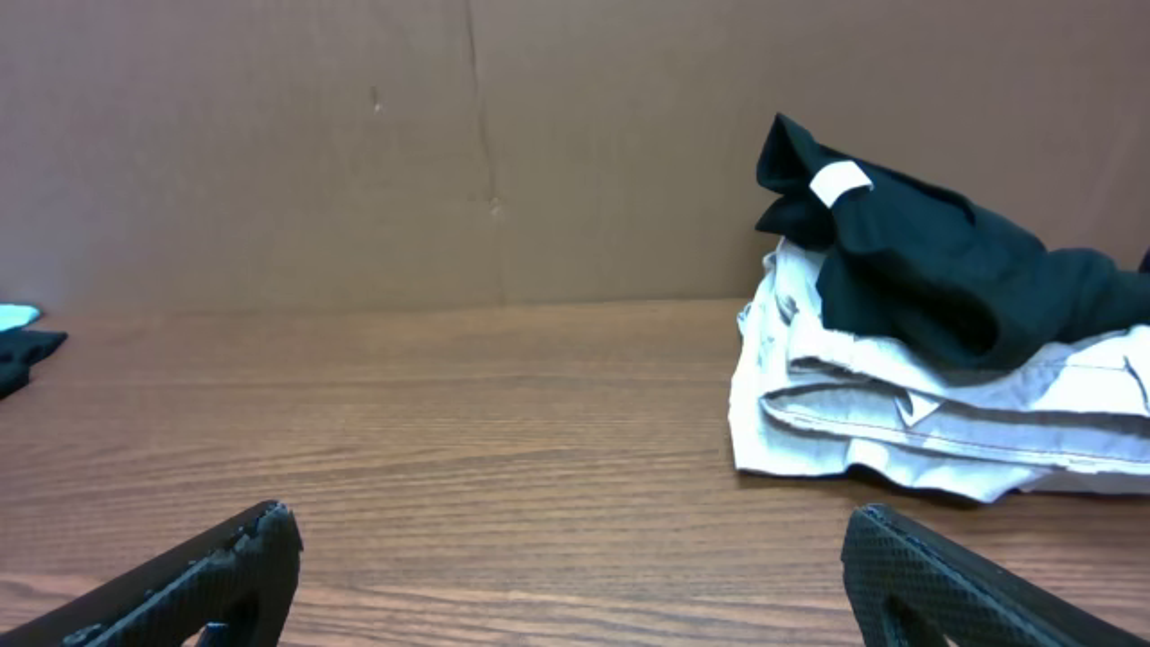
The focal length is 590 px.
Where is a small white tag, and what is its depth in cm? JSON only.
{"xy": [840, 177], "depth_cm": 36.6}
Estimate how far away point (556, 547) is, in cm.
33.3
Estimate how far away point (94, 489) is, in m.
0.41
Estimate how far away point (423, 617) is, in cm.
29.6
